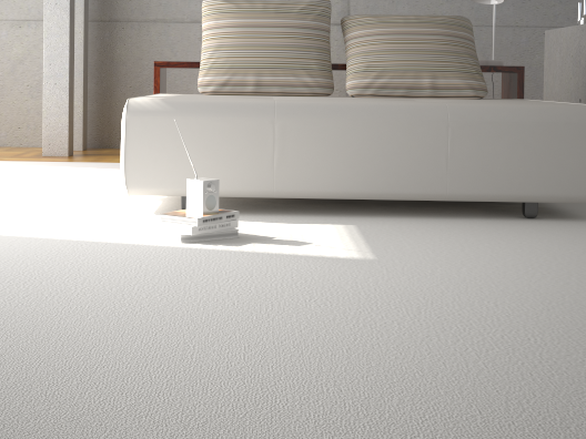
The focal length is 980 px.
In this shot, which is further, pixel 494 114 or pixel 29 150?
pixel 29 150

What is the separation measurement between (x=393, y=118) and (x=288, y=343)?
7.23 ft

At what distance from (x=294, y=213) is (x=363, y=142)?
471mm

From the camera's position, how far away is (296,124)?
4.37m

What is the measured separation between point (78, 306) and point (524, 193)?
2430 millimetres

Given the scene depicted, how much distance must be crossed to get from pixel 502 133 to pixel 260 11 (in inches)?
76.8

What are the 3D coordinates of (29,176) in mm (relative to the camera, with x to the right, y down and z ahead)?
(-1604, -256, 5906)

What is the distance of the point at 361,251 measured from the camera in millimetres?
3611

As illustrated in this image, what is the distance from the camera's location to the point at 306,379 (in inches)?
82.0

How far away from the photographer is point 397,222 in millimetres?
4351

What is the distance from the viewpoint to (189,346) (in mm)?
2303

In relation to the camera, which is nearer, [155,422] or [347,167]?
[155,422]

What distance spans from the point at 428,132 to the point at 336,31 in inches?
159

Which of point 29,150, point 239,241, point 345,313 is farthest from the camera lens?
point 29,150

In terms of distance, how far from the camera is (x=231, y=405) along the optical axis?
191 centimetres

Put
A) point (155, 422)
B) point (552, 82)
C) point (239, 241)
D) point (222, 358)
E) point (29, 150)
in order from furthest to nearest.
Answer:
point (29, 150), point (552, 82), point (239, 241), point (222, 358), point (155, 422)

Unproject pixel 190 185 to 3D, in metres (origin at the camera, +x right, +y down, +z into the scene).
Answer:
(-0.40, -0.13, 3.78)

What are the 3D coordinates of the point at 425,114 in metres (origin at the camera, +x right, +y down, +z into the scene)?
(0.59, -0.47, 4.39)

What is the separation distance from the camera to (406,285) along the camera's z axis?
304cm

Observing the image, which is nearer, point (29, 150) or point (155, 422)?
point (155, 422)

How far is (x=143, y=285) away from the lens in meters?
2.94

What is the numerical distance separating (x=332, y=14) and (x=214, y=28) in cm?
268

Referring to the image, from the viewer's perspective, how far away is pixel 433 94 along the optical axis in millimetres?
5537
